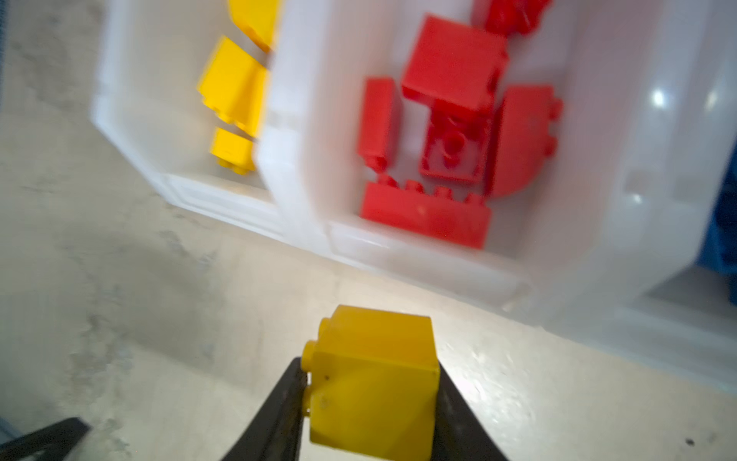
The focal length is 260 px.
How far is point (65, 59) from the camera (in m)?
0.280
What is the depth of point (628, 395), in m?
0.135
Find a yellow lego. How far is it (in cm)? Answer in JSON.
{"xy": [372, 363], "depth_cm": 7.8}
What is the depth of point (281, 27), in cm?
10.5
